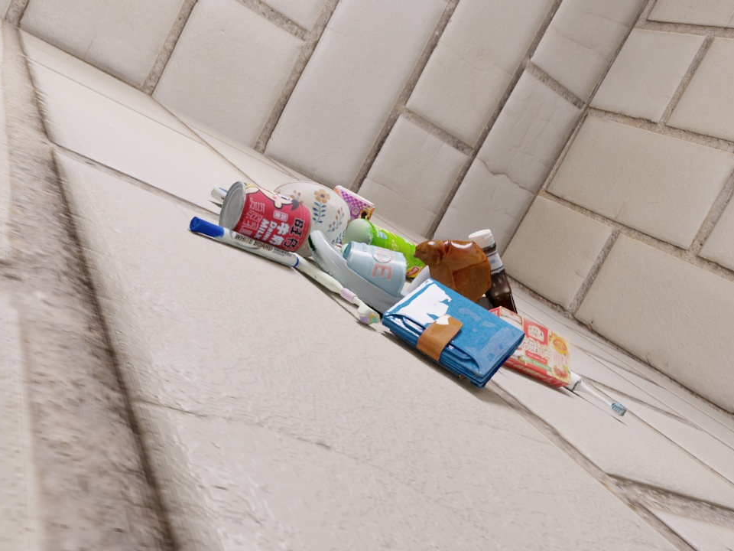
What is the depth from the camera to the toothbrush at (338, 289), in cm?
81.3
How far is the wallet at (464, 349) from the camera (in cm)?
77.1
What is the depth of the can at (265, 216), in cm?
83.2
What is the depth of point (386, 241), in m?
1.275
